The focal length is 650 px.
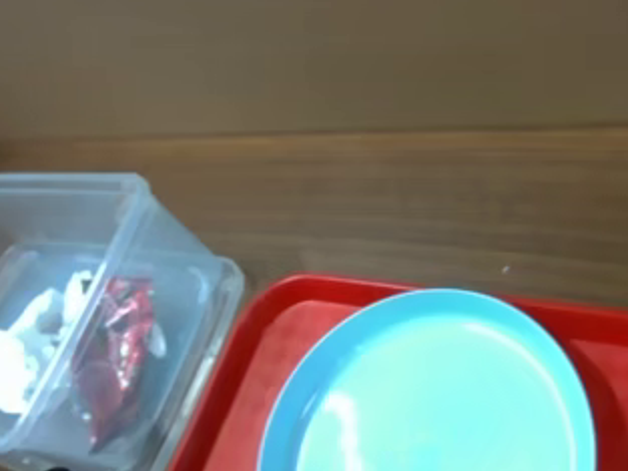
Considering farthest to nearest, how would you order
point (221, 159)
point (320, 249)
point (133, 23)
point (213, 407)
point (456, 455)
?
point (221, 159) → point (133, 23) → point (320, 249) → point (213, 407) → point (456, 455)

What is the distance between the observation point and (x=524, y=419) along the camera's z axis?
0.316 m

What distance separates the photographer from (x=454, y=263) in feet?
1.304

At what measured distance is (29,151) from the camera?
80.5 centimetres

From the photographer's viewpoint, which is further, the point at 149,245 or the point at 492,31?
the point at 149,245

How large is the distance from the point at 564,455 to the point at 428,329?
4.17 inches

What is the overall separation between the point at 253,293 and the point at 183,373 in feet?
0.241

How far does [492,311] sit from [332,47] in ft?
0.684

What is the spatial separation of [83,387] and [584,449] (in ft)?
1.082

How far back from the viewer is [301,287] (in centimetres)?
43.8

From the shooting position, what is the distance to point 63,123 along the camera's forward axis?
725 mm

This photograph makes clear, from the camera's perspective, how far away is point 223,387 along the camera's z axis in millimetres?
431

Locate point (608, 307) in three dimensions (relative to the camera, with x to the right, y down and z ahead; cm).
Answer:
(14.9, 3.6, 31.2)

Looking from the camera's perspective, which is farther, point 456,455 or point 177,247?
point 177,247

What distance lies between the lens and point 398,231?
0.436 meters

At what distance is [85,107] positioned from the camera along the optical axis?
66.9 centimetres

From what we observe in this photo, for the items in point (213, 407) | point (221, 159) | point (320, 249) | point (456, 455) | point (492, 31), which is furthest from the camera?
point (221, 159)

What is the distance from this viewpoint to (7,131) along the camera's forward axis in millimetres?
819

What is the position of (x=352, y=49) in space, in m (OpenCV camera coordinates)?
(0.026, -0.122, 0.432)

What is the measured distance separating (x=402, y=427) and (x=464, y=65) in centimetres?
22.2

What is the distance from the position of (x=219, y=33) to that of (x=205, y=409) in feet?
0.851

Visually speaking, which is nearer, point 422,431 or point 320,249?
point 422,431

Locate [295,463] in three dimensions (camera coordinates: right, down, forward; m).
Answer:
(-0.010, 0.132, 0.372)
